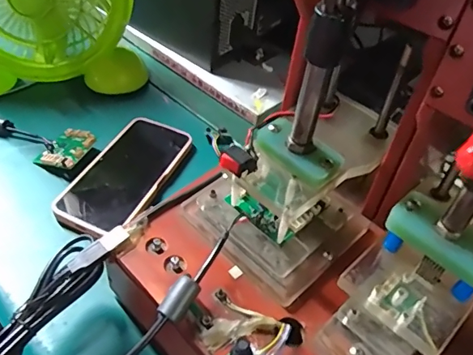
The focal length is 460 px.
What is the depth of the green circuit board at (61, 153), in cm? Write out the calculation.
Edges: (86, 130), (49, 169)
Real size parallel to the image plane ≈ 6.1 cm
Size in the image = √((86 - 49)² + (169 - 130)²) = 54 px
Distance = focal length × real size / size in the image = 460 × 6.1 / 54 = 52.0 cm
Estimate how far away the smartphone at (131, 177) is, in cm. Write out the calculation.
Edges: (176, 129), (75, 231)
Real size parallel to the image plane ≈ 15.8 cm
Size in the image = √((176 - 75)² + (231 - 129)²) = 144 px
Distance = focal length × real size / size in the image = 460 × 15.8 / 144 = 50.5 cm
